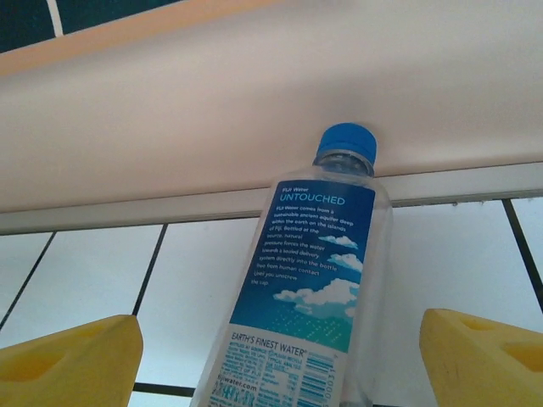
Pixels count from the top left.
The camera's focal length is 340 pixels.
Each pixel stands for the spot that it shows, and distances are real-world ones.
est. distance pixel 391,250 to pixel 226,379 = 10.5 cm
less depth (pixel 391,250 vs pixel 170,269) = pixel 391,250
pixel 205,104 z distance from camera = 19.4 cm
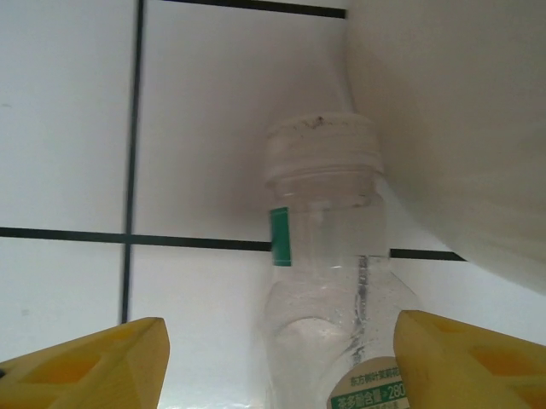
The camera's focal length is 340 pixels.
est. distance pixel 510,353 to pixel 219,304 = 10.2 cm
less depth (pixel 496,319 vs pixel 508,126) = pixel 508,126
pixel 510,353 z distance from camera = 6.9 cm
